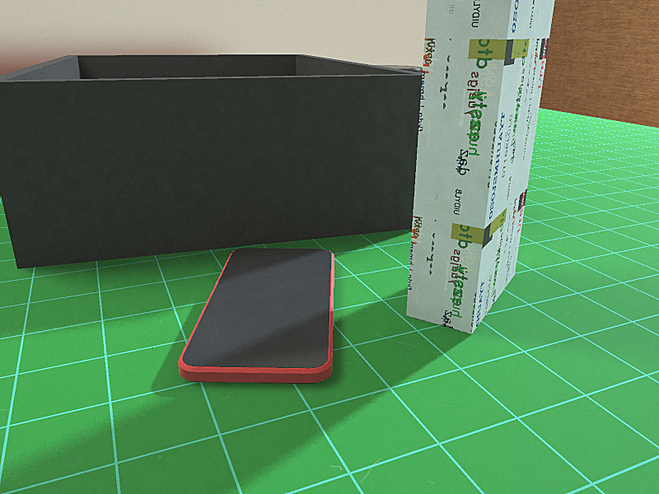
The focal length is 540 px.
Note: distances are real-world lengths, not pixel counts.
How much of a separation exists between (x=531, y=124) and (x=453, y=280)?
0.105 m

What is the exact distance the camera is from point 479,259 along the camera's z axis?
0.272 m

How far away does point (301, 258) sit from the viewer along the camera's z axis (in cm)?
36.3

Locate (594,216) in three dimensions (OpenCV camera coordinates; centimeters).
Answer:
(23.3, -2.7, 47.7)

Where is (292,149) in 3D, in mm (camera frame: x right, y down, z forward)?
(-26, -70, 389)

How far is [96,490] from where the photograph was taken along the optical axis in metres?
0.189

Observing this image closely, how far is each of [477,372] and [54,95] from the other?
0.963 feet

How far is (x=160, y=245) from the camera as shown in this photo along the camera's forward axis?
0.386m

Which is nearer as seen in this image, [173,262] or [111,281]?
[111,281]

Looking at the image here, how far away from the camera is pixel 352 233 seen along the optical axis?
0.428 m

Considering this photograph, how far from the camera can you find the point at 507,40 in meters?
0.234

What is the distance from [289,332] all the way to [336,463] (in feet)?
0.275

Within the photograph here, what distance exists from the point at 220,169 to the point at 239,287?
101mm

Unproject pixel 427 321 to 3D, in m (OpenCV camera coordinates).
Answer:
(0.054, 0.041, 0.299)

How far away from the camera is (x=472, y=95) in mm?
248

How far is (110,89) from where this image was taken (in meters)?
0.341

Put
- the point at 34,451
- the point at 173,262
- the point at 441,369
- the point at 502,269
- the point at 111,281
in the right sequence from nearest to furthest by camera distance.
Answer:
the point at 34,451 < the point at 441,369 < the point at 502,269 < the point at 111,281 < the point at 173,262

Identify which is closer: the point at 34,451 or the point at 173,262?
the point at 34,451

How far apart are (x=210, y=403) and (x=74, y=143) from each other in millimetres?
207

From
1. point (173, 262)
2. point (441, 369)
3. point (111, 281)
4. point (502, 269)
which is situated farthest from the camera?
point (173, 262)

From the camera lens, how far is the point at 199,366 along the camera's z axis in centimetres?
24.5

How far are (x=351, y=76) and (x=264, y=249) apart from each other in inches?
5.41

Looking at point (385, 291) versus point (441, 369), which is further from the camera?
point (385, 291)
